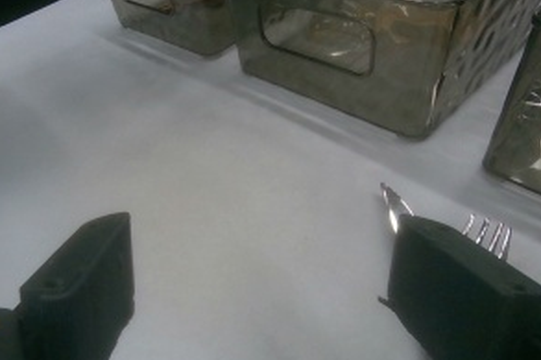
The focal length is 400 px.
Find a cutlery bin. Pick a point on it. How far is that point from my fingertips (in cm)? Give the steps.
Where the fingertips would meet: pixel (256, 234), depth ≈ 11.2 cm
Cutlery bin: pixel (386, 52), depth ≈ 20.1 cm
Forward = object depth - fingertip depth = 20.1 - 11.2 = 8.9 cm
Right of the fingertips ≈ 7.3 cm
Down from the fingertips ≈ -8.6 cm
Total distance = √(forward² + right² + down²) = √(8.9² + 7.3² + (-8.6)²) = 14.4 cm
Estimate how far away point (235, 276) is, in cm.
19.0
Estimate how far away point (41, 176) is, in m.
0.27
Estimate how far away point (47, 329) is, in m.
0.07
